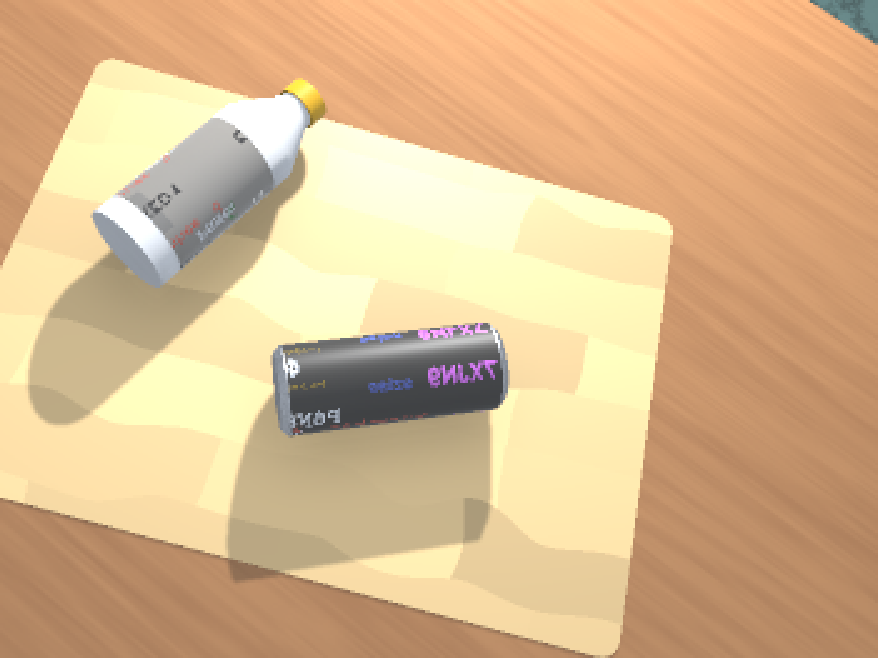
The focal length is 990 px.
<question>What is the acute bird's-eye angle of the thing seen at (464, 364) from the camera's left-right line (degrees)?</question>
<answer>11</answer>
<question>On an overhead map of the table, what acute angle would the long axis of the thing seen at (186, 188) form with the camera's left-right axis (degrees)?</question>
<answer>50</answer>
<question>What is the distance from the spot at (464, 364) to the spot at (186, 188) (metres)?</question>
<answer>0.193</answer>
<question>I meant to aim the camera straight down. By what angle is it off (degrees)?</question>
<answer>24</answer>
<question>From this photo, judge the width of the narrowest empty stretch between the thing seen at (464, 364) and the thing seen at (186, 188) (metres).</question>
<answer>0.078</answer>
